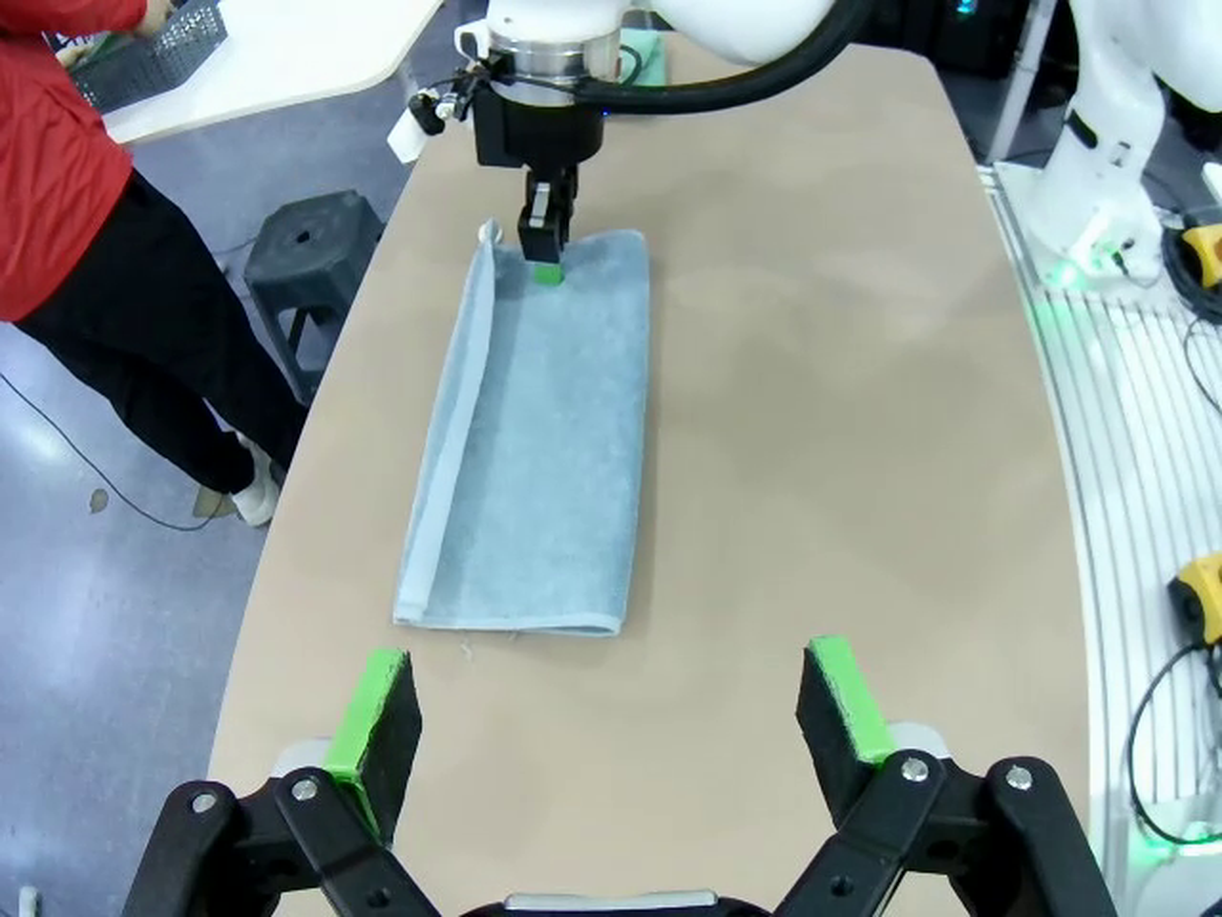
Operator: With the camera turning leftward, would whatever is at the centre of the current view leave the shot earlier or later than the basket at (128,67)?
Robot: Earlier.
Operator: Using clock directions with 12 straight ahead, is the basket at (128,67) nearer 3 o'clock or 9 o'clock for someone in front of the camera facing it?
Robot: 3 o'clock.
